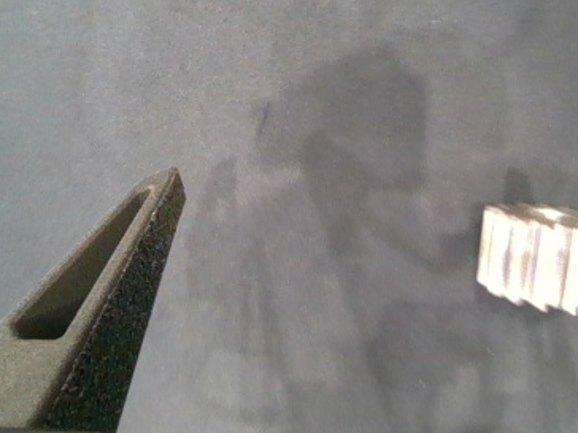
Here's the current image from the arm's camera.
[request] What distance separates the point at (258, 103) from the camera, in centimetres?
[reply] 18.6 centimetres
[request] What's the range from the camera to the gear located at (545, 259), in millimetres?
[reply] 160 millimetres
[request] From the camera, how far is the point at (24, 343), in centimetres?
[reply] 7.9 centimetres
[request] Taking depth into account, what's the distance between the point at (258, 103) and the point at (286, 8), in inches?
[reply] 1.3 inches
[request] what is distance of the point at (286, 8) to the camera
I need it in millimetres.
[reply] 178 millimetres
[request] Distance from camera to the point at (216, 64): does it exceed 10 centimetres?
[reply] yes
